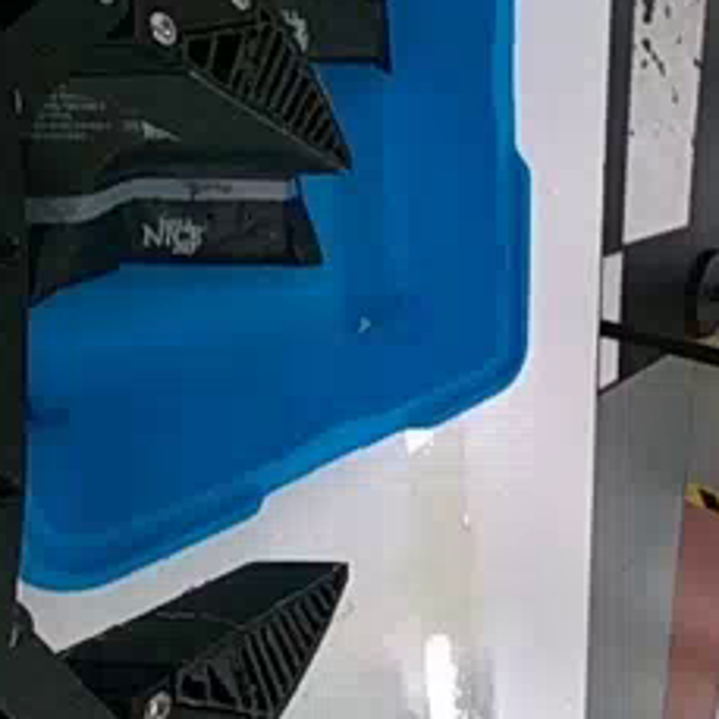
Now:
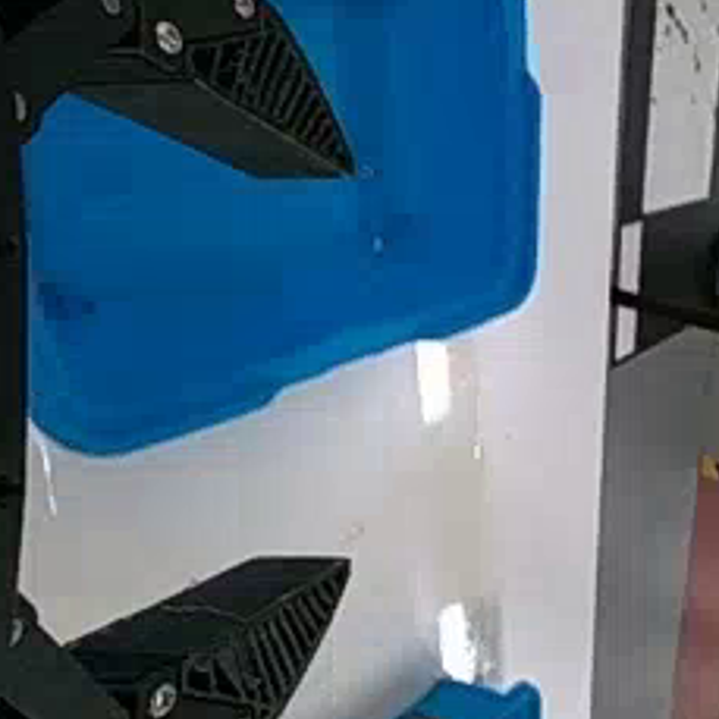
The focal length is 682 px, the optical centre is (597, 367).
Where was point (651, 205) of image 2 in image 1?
[631, 235]
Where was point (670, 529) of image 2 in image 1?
[655, 555]
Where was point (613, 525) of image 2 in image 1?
[599, 555]
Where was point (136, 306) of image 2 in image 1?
[114, 409]
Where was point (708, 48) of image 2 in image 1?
[684, 80]
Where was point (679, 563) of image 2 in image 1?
[666, 590]
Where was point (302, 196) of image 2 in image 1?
[287, 282]
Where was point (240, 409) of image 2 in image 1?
[225, 522]
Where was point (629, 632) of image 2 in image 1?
[616, 662]
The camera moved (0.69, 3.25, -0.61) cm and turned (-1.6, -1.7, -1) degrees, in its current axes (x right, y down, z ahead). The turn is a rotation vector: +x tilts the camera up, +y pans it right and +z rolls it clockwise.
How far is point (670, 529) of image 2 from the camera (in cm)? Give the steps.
Match in image 1: (655, 555)
Lens distortion: small
Corrected for the turn = (655, 555) rotated by (1.6, 1.7, 1) degrees = (672, 536)
Parallax in y = 536 − 529 = 7 px, too small to triangulate
Estimated depth ≈ 282.6 cm
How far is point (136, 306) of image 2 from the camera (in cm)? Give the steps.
Match in image 1: (114, 409)
Lens distortion: small
Corrected for the turn = (114, 409) rotated by (1.6, 1.7, 1) degrees = (144, 381)
Parallax in y = 381 − 306 = 75 px
Pixels from centre = 381 − 367 = 14 px
Depth = (focal length × move down − pixels from centre × move ahead) / parallax = (682 × 3.25 − 14 × (-0.61)) / 75 = (2216.5 − (-8.54)) / 75 = 2225.04 / 75 = 29.7 cm
